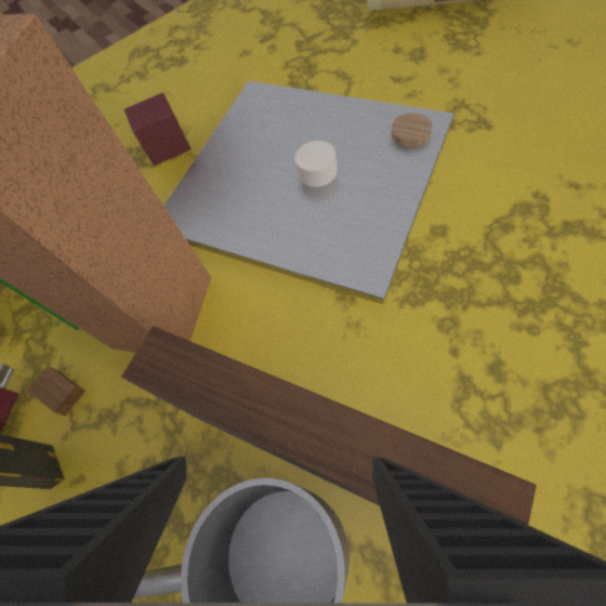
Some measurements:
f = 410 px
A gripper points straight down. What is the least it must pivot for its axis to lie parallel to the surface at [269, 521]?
90°
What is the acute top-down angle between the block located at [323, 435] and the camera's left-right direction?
24°
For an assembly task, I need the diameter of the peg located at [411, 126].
35 millimeters
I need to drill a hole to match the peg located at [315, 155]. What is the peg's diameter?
34 millimeters
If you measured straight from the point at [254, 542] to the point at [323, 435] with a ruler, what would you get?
115 millimeters
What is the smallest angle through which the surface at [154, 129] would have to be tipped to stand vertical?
1°
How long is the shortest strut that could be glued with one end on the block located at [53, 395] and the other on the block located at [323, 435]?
92 millimeters
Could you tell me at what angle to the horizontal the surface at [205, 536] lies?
90°
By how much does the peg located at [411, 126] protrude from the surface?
7 millimeters
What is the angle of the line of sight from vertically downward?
28°
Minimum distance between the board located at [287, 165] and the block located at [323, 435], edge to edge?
97 millimeters
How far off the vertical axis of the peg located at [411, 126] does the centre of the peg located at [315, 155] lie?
92 millimeters
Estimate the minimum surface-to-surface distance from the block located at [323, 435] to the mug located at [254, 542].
9 millimeters
